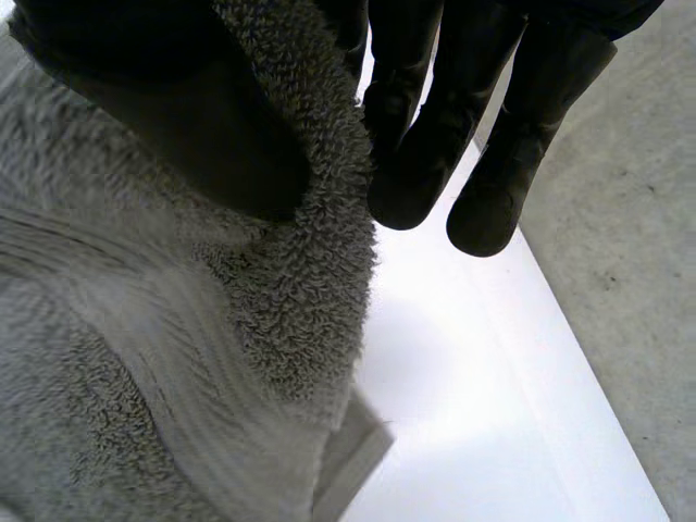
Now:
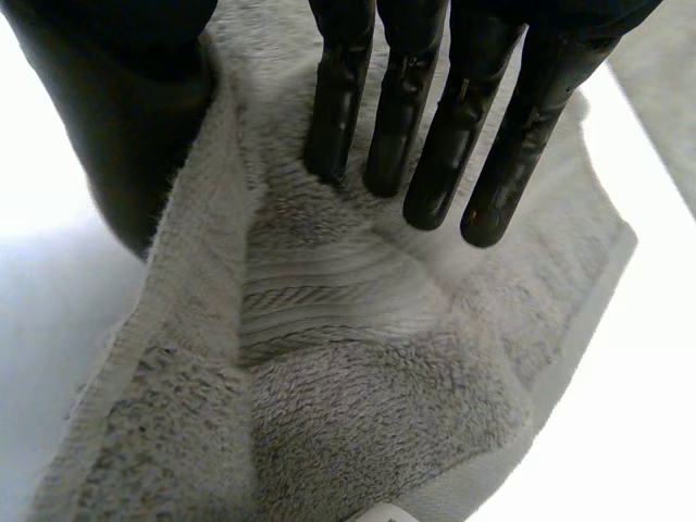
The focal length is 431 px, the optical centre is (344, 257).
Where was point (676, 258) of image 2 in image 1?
[534, 344]
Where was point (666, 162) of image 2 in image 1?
[538, 259]
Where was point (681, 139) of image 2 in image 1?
[547, 242]
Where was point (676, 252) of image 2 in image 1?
[534, 339]
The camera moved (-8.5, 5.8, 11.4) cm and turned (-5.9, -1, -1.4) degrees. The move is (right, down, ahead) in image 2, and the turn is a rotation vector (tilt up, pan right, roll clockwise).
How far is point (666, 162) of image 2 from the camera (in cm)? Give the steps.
In image 1: (538, 259)
Lens distortion: small
Corrected for the turn = (538, 259) rotated by (5.9, 1, 1.4) degrees = (548, 219)
Parallax in x = 548 - 666 = -118 px
Pixels from centre = 548 - 344 = 204 px
Depth = (focal length × move right - pixels from centre × move ahead) / parallax = (431 × (-8.5) - 204 × 11.4) / (-118) = (-3663.5 - 2325.6) / (-118) = -5989.1 / (-118) = 50.8 cm
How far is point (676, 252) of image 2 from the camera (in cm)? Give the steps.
In image 1: (534, 339)
Lens distortion: small
Corrected for the turn = (534, 339) rotated by (5.9, 1, 1.4) degrees = (539, 299)
Parallax in x = 539 - 676 = -137 px
Pixels from centre = 539 - 344 = 195 px
Depth = (focal length × move right - pixels from centre × move ahead) / parallax = (431 × (-8.5) - 195 × 11.4) / (-137) = (-3663.5 - 2223) / (-137) = -5886.5 / (-137) = 43.0 cm
